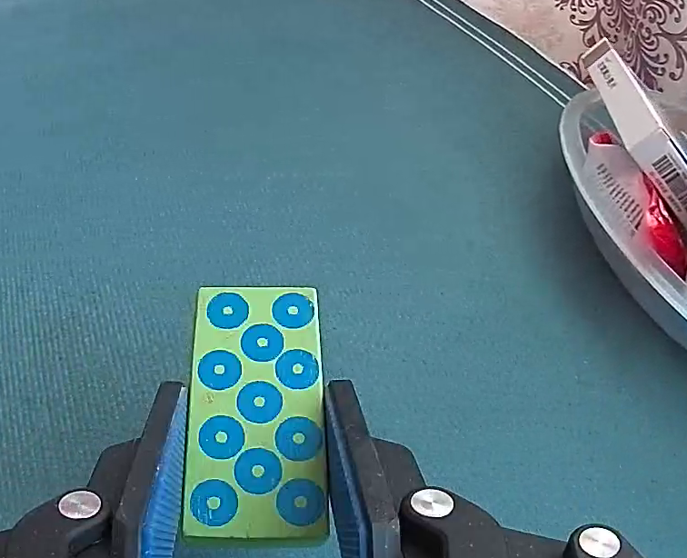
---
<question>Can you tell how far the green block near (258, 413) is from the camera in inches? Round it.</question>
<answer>roughly 5 in</answer>
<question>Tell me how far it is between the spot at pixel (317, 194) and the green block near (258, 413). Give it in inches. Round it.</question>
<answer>roughly 6 in</answer>
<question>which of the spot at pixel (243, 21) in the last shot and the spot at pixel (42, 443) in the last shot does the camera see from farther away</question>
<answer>the spot at pixel (243, 21) in the last shot</answer>
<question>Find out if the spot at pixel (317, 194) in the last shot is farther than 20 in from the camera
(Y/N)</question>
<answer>N</answer>
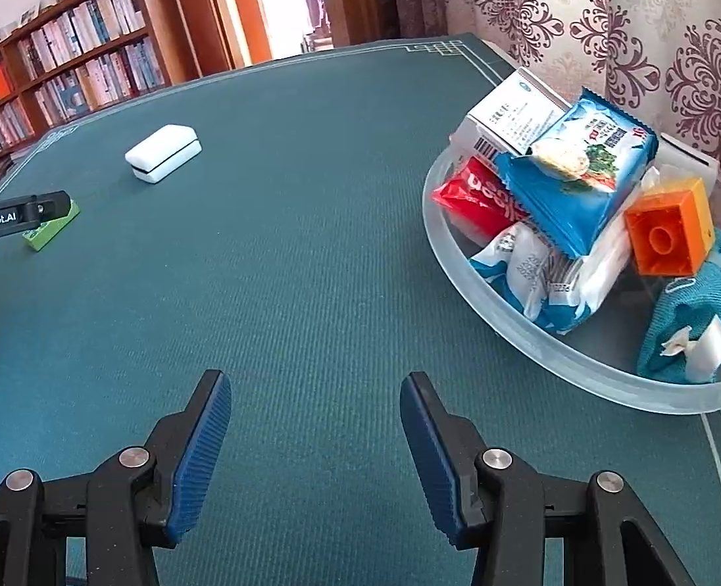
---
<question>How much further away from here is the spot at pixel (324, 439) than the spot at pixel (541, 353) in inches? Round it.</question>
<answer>roughly 1 in</answer>
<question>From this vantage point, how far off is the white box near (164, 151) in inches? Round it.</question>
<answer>roughly 12 in</answer>
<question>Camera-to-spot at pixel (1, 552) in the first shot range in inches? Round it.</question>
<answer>roughly 3 in</answer>
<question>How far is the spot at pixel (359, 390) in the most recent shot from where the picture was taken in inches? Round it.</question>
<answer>roughly 7 in</answer>
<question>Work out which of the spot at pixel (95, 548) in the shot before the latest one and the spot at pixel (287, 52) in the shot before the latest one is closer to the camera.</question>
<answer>the spot at pixel (95, 548) in the shot before the latest one</answer>
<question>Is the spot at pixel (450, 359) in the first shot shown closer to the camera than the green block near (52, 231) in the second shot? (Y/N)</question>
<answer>Y</answer>
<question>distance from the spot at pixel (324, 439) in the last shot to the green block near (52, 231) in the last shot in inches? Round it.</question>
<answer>roughly 13 in</answer>
